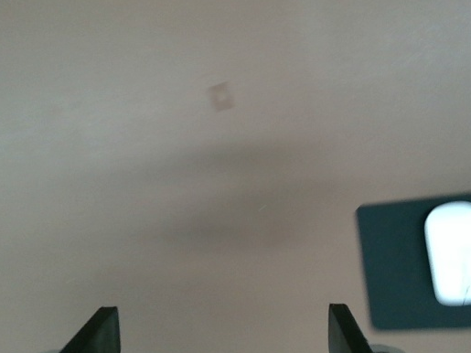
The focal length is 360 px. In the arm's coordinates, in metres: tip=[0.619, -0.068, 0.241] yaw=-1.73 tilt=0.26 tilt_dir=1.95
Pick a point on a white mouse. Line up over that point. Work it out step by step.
White mouse: pixel (459, 244)
Going straight down, the gripper lands at: (288, 184)
Gap right in the picture ~ 0.176 m
Gap up in the picture ~ -0.053 m
Picture right, in the arm's axes = (cos(yaw), sin(yaw)) = (cos(-1.73), sin(-1.73)) = (-0.159, -0.987)
Picture up, in the arm's axes = (-sin(yaw), cos(yaw)) = (0.987, -0.159)
Move = gap right * picture right + gap up * picture up = 0.176 * (-0.159, -0.987) + (-0.053) * (0.987, -0.159) = (-0.080, -0.165) m
New position = tip + move = (0.619, -0.068) + (-0.080, -0.165) = (0.539, -0.233) m
Distance to move = sqrt((-0.080)**2 + (-0.165)**2) = 0.183 m
Already lined up (within 0.02 m)? 0.183 >= 0.02, so no
